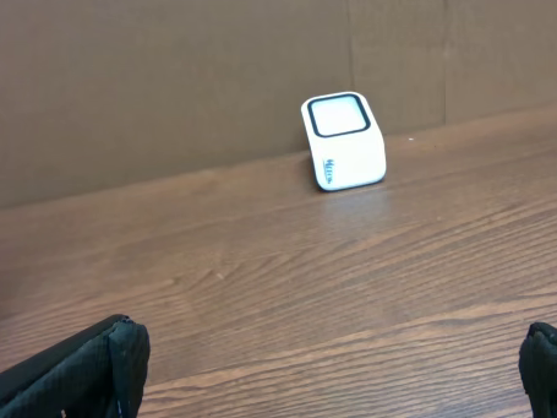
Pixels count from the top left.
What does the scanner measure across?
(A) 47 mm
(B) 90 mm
B
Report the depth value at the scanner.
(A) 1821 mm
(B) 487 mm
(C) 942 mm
B
